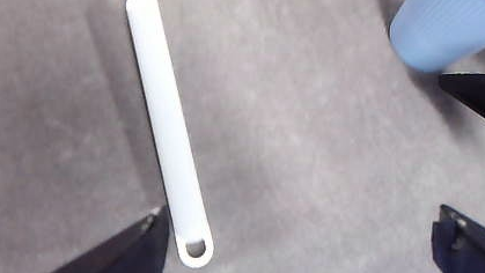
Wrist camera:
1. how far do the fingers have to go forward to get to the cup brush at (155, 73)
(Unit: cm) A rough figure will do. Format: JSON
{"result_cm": 19}
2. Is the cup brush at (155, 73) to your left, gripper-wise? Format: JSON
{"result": true}
